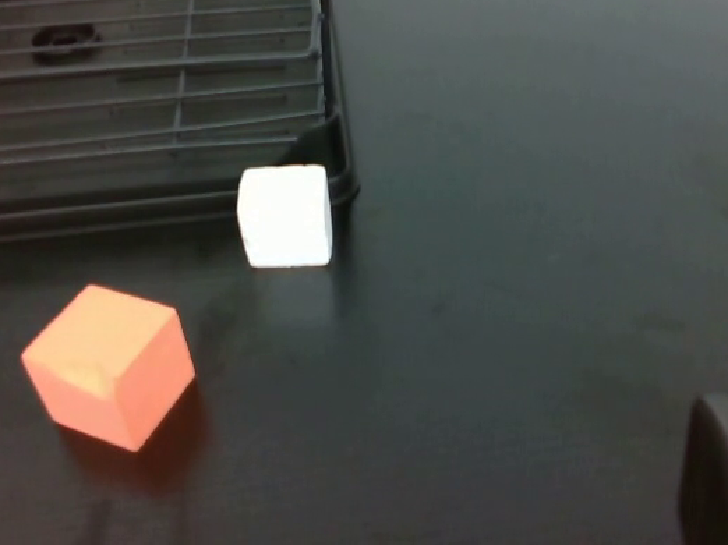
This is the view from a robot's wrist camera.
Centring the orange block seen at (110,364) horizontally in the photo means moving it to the right.
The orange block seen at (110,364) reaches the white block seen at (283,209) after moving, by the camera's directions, 1.8 in to the right, 2.1 in up and 3.0 in forward.
